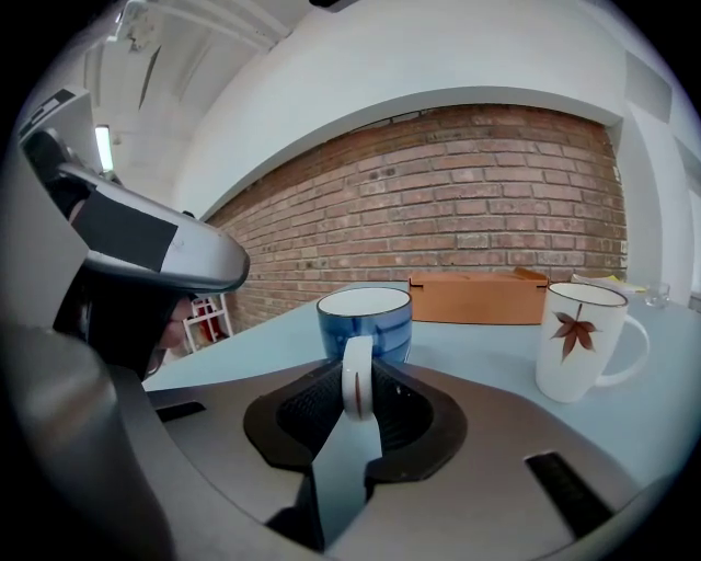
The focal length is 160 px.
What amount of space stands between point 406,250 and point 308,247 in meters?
0.48

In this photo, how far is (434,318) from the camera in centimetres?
26.4

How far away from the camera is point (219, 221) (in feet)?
4.20

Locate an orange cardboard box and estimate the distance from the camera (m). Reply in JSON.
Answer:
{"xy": [478, 295], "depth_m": 0.227}

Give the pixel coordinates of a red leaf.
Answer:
(572,338)

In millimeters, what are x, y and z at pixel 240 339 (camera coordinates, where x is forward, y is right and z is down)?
(257, -210, 108)

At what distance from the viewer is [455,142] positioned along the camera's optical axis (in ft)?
1.45

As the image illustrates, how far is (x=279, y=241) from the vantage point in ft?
2.97

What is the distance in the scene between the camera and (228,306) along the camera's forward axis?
1.45 m

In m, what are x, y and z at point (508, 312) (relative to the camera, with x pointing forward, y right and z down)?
(0.207, 0.246, 0.053)

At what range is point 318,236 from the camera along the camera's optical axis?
77.3 centimetres

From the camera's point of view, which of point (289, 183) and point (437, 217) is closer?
point (437, 217)

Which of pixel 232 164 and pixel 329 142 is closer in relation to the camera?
pixel 329 142

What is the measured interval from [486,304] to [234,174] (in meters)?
1.37

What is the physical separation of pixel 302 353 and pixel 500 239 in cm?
65.3

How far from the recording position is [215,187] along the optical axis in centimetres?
98.7

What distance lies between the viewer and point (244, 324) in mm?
1324

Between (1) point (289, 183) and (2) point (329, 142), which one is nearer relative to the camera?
(2) point (329, 142)

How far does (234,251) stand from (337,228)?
0.69 m
